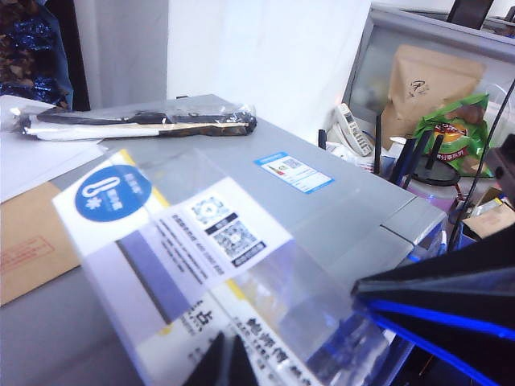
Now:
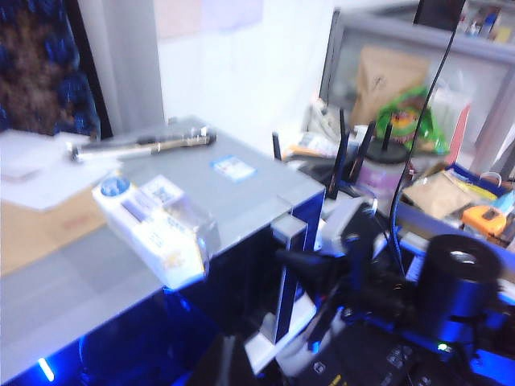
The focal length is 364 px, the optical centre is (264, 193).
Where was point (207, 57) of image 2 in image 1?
[231, 22]
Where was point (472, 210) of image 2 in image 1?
out of view
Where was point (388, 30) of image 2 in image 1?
[428, 31]
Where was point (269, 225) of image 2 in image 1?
hidden
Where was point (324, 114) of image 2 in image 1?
[349, 122]
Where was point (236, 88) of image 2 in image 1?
[259, 72]
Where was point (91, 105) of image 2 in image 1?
[61, 66]
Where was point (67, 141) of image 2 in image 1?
[13, 108]
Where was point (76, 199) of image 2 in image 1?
[13, 208]
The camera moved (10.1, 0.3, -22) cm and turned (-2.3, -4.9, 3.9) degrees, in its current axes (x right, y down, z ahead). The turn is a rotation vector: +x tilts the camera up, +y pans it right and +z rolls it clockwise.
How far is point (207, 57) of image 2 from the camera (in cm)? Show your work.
Same point in image 1: (231, 22)
Lens distortion: small
Without the rotation = (231, 22) rotated by (2.3, 4.9, -3.9) degrees = (250, 6)
Disparity in y = 6 − 57 = -51 px
Pixels from centre = 6 − 193 = -187 px
Depth = (focal length × move down − pixels from centre × move ahead) ÷ disparity = (364 × 0.3 − (-187) × (-22)) ÷ (-51) = (109.2 − 4114) ÷ (-51) = -4004.8 ÷ (-51) = 78.5 cm
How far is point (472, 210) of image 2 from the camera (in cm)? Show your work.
Same point in image 1: out of view, so can't triangulate
Estimated depth ≈ 83.4 cm
